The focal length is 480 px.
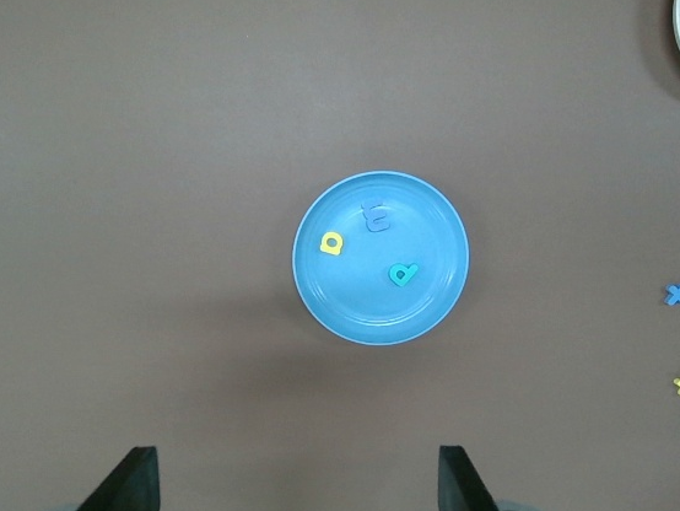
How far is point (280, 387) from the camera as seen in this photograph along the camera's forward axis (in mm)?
576

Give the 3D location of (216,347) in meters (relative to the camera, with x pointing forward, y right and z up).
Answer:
(0.565, -0.149, -0.110)

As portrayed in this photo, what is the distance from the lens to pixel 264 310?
56.1cm

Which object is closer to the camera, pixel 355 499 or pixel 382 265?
pixel 382 265

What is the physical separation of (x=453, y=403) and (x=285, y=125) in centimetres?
38.9

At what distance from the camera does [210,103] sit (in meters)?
0.527

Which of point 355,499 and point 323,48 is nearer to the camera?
point 323,48

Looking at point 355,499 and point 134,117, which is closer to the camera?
point 134,117

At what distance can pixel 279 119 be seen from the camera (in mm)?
532

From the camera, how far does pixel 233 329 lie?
1.848ft

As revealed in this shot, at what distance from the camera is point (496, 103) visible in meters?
0.540

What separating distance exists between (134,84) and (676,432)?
78.3 cm

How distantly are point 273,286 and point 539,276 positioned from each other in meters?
0.317

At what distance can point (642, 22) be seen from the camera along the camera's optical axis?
53.4 centimetres

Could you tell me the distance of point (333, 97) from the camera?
53.2cm

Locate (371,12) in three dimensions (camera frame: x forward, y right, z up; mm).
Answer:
(521, 33, 260)

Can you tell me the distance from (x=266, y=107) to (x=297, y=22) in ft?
0.309

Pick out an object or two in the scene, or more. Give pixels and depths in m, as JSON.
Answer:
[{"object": "blue plate", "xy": [362, 308], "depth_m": 0.558}]
